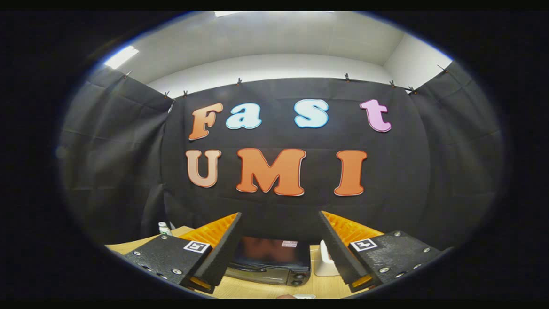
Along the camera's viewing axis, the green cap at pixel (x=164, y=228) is 500 millimetres out.
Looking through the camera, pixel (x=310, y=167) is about 818 millimetres away.
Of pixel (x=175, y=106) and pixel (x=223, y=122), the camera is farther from pixel (x=175, y=106).
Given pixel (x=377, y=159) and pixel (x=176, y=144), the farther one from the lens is pixel (x=176, y=144).
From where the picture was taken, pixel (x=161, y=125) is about 1097 millimetres away.
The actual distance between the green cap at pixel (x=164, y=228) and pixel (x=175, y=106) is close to 1181 millimetres.
